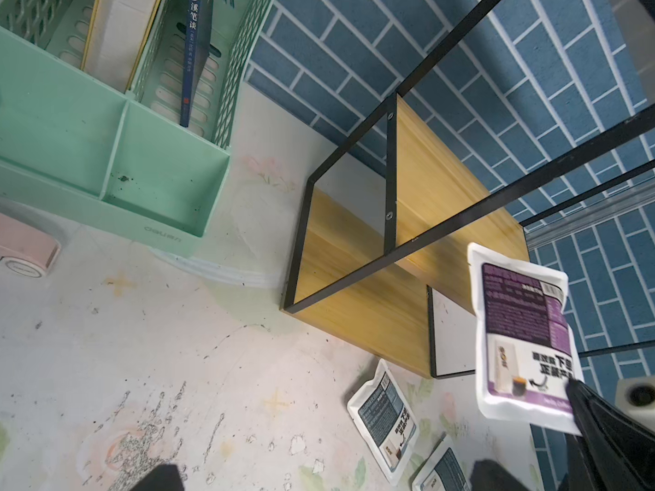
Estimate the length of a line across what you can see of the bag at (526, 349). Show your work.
Real size ≈ 12.9 cm
Edges: (521, 261), (531, 423)
Size in the image = √((531 − 521)² + (423 − 261)²) = 162 px
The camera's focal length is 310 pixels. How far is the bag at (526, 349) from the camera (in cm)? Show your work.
Depth = focal length × real size ÷ size in the image = 310 × 12.9 ÷ 162 = 24.7 cm
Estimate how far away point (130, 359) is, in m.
0.264
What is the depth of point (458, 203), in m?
0.344
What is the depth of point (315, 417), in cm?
35.9
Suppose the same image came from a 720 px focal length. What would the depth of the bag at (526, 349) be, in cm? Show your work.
Depth = focal length × real size ÷ size in the image = 720 × 12.9 ÷ 162 = 57.3 cm
